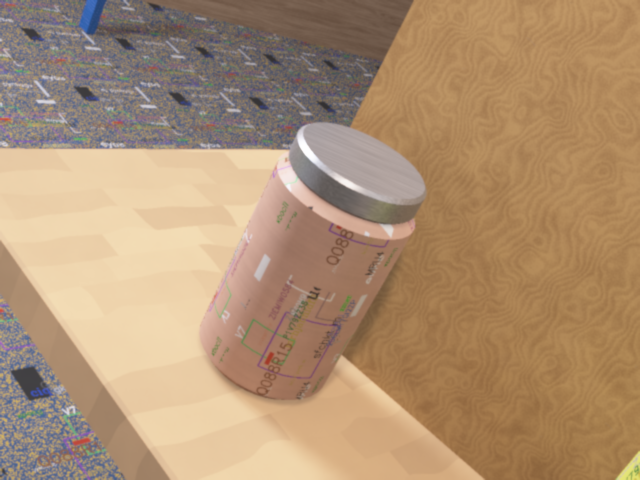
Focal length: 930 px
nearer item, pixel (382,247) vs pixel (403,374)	Pixel (382,247).
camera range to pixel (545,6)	44 cm.
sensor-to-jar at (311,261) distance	44 cm.
